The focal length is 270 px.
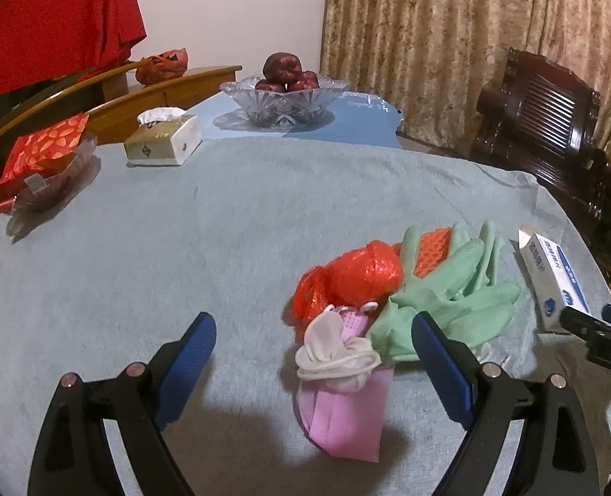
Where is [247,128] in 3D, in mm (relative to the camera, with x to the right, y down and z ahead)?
(-118, -240, 494)

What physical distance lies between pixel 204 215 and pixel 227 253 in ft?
0.227

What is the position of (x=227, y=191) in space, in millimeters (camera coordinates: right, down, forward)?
(-95, -69, 312)

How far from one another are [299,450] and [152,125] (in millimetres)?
457

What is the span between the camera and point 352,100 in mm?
715

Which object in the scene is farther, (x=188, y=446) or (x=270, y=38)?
(x=270, y=38)

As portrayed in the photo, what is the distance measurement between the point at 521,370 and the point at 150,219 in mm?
395

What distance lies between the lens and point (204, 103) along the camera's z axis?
69.8 centimetres

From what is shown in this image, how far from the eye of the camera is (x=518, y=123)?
3.672ft

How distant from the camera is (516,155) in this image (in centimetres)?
96.4

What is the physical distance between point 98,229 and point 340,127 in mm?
471

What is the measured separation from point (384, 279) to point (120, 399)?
0.466ft

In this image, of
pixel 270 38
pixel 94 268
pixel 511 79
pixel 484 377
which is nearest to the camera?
pixel 484 377

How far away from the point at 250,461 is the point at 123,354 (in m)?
0.121

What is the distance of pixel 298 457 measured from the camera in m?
0.119

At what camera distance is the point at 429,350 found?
0.294ft

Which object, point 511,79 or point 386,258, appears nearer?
point 386,258

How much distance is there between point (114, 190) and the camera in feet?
1.074

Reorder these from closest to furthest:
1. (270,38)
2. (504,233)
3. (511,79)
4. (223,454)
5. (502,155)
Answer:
(223,454) → (504,233) → (502,155) → (511,79) → (270,38)

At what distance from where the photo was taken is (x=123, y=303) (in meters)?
0.190

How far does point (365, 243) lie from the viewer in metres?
0.246

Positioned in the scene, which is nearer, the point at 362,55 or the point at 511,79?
the point at 511,79

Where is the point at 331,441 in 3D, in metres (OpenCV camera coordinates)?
(0.013, 0.105, 0.117)
